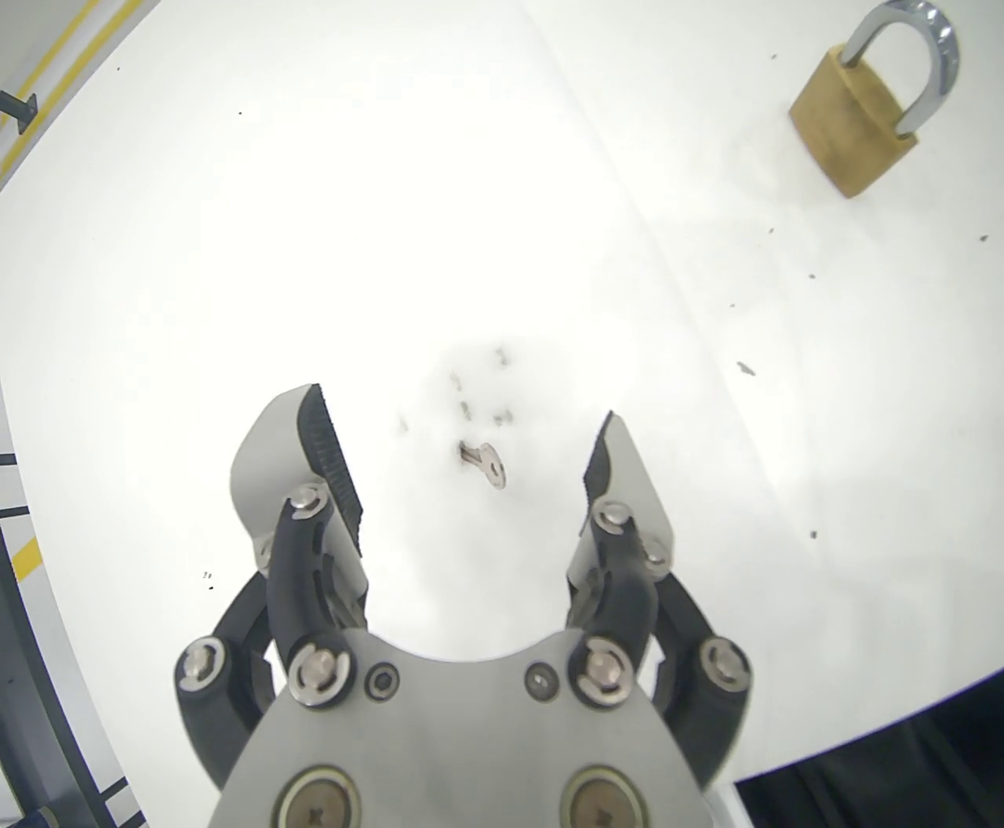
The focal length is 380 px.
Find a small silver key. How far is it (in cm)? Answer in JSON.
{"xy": [487, 466], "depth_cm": 17.1}
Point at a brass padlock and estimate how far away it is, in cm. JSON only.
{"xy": [860, 134], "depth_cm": 11.7}
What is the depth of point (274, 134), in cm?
20.8
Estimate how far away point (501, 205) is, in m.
0.17
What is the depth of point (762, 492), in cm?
14.4
